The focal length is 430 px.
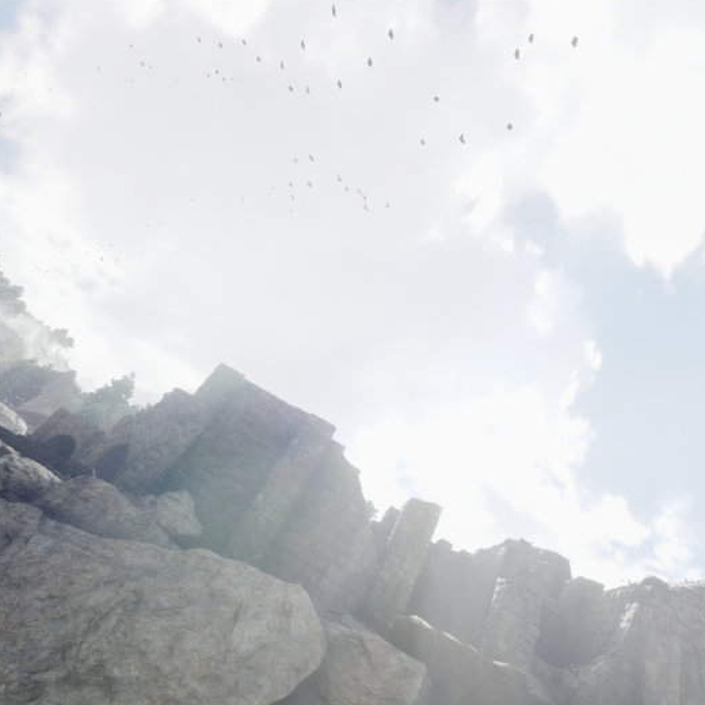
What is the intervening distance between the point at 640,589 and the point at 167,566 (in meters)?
18.9

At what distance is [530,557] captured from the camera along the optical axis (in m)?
28.4

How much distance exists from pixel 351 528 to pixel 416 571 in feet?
9.34

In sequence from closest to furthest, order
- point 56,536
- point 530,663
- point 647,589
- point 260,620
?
point 260,620 → point 56,536 → point 530,663 → point 647,589

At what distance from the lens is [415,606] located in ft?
67.0

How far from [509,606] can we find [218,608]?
11.1 meters

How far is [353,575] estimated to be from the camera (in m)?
15.8

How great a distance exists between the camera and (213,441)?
1759 centimetres

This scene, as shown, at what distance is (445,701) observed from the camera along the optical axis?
11465 millimetres

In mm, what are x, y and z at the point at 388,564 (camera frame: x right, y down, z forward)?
(1306, 7972, 15982)

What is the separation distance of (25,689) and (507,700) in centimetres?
1202

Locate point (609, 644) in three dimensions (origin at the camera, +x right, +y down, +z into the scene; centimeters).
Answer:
(1081, 1244, 1835)

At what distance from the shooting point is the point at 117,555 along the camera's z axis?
444 inches

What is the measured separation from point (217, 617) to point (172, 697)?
180 centimetres

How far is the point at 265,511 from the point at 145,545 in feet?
16.7

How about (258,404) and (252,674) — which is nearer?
(252,674)

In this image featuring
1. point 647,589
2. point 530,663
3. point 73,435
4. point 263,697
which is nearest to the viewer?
point 263,697

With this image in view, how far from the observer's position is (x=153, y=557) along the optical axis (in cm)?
1144

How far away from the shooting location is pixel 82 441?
33051 millimetres

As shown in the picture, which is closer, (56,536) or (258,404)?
(56,536)

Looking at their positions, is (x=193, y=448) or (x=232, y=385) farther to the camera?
(x=232, y=385)

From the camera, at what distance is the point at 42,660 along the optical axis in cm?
872

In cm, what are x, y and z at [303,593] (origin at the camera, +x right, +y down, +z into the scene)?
(-131, 636, 1119)
